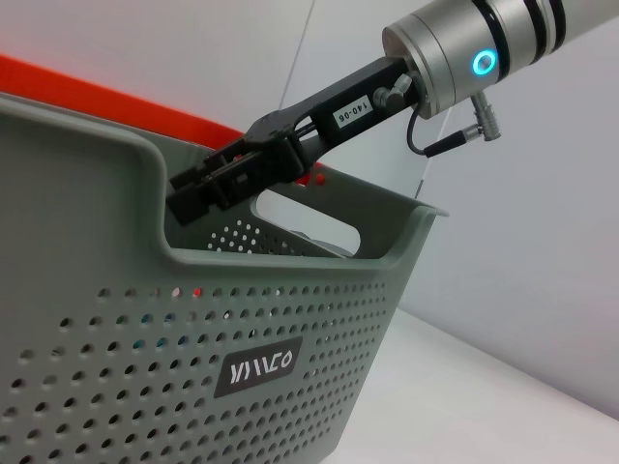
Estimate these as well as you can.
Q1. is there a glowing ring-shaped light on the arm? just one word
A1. yes

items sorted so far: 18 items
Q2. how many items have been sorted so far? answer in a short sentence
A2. 18 items have been sorted so far.

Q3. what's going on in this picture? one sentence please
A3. a silver and black robot arm is reaching its gripper into a grey-green plastic basket with small holes, set on a white surface.

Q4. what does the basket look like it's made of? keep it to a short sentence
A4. it looks like it's made of plastic.

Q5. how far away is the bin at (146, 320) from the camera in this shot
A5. The depth is 21.3cm.

